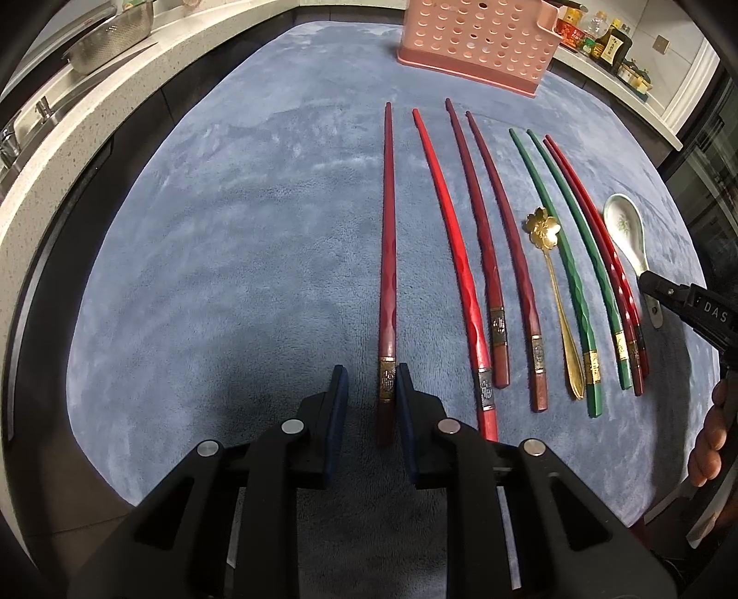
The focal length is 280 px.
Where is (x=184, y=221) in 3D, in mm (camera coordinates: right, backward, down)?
(-114, -143, -48)

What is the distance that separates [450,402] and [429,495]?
45mm

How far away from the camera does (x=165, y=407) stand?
0.106m

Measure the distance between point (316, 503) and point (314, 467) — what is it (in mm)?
60

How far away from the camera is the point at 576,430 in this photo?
114 millimetres

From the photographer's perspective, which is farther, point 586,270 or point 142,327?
point 586,270

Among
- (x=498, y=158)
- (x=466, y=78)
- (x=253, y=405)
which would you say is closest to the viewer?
(x=253, y=405)

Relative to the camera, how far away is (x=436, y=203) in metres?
0.158

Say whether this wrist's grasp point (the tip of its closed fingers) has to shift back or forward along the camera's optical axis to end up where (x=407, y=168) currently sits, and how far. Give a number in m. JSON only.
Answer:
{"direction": "forward", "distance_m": 0.037}

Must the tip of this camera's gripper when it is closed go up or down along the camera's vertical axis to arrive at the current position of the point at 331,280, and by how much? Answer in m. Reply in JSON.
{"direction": "up", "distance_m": 0.044}

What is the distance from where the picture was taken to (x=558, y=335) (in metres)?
0.134

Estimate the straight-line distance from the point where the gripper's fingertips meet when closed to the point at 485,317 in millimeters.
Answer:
64

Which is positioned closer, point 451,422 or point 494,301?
point 451,422

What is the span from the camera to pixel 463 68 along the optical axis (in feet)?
0.770

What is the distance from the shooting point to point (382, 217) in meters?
0.151

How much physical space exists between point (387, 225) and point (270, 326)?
8.0 cm

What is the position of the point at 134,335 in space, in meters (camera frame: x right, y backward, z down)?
(-0.130, -0.116, 0.020)

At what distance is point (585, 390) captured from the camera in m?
0.122

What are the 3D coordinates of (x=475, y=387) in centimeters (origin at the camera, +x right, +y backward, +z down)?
(4.9, -12.1, 4.1)

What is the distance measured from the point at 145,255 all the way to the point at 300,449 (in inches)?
5.99

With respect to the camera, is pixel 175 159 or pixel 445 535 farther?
pixel 175 159

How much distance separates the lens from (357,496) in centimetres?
10.1

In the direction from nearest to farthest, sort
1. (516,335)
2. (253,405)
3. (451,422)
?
(451,422), (253,405), (516,335)

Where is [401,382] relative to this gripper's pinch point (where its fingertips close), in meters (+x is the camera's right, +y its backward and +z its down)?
(0.012, 0.026, -0.003)

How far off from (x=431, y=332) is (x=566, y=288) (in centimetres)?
9.8

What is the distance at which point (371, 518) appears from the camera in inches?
3.81

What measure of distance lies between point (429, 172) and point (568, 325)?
0.421 feet
